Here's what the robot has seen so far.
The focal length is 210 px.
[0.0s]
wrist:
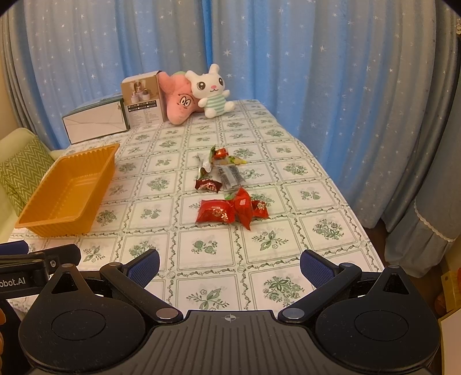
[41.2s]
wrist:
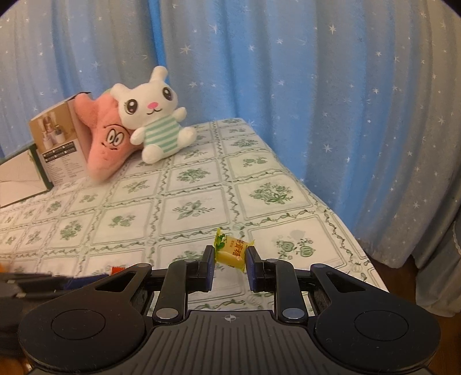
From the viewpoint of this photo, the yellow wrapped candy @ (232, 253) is 5.8 in away.
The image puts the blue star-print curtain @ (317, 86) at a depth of 21.0 in.
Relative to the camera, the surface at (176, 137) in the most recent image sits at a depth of 15.6 in.
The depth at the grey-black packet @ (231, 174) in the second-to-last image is 16.8 in.
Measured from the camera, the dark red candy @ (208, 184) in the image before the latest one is 16.4 in away.
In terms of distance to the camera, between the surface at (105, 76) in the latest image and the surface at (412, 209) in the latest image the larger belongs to the surface at (412, 209) in the latest image.
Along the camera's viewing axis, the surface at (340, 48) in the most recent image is 16.6 in out.
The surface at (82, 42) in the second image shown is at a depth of 17.5 in.
